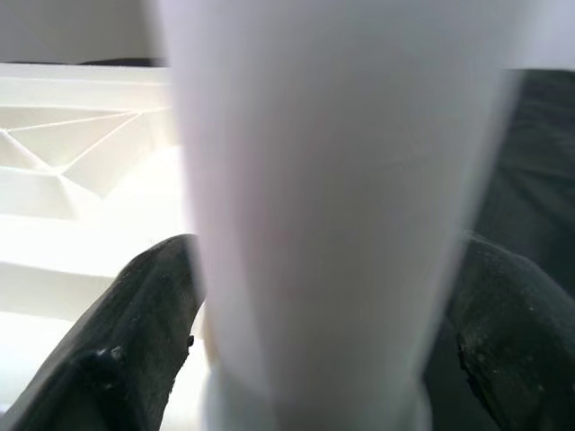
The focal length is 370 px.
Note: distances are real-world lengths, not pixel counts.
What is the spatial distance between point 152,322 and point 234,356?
0.017 metres

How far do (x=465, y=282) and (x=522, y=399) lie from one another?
0.023 metres

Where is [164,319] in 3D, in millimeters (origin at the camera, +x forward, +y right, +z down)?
(69, -23, 21)

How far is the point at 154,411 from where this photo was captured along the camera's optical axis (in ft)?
0.213

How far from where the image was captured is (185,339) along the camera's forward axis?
0.072 meters

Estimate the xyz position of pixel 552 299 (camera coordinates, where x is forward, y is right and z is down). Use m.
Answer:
(0.061, 0.045, 0.015)

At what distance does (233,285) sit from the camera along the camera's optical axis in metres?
0.070

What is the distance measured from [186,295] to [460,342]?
0.191 ft

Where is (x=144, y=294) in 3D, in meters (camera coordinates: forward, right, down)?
(0.065, -0.026, 0.015)

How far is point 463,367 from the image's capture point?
2.96 inches

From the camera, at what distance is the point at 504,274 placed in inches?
2.65

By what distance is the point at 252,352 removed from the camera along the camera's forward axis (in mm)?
67

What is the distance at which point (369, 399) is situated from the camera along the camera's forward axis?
0.220 ft

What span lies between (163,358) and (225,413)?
18 millimetres

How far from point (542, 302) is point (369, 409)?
0.118ft

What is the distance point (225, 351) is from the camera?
72 millimetres

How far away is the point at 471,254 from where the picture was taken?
7.6cm
